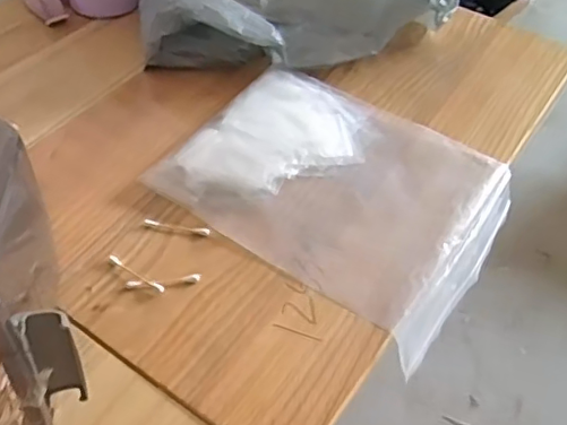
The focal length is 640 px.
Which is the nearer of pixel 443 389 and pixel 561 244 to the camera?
pixel 443 389

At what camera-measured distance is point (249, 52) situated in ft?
2.888

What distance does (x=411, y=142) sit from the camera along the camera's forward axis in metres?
0.805

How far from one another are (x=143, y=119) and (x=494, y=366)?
0.796 meters

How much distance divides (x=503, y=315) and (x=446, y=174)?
581 millimetres

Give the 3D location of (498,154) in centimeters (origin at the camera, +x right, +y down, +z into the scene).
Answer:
(26.7, -7.2, 80.0)

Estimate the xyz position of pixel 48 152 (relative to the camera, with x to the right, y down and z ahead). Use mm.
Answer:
(-282, -72, 753)

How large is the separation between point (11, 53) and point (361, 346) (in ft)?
2.120

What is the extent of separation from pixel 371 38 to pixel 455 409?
66.7cm

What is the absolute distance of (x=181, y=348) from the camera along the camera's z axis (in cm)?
59.4

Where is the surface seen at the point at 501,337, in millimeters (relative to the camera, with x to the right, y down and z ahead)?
(416, 239, 1230)

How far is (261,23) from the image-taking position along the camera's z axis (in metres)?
0.833

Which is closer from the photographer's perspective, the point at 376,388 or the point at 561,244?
the point at 376,388

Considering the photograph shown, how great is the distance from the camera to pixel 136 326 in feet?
1.992

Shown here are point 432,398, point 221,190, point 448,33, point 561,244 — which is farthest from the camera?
point 561,244

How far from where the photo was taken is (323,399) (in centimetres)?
57.0

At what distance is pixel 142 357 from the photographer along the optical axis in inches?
23.02

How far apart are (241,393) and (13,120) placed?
1.542 feet

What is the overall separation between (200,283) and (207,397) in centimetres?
12.3

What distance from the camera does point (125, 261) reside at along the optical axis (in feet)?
2.147

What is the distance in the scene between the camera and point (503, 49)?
95.9cm

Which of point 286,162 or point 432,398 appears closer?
point 286,162

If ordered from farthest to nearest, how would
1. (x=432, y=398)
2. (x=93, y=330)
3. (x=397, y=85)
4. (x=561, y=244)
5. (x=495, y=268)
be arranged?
(x=561, y=244)
(x=495, y=268)
(x=432, y=398)
(x=397, y=85)
(x=93, y=330)
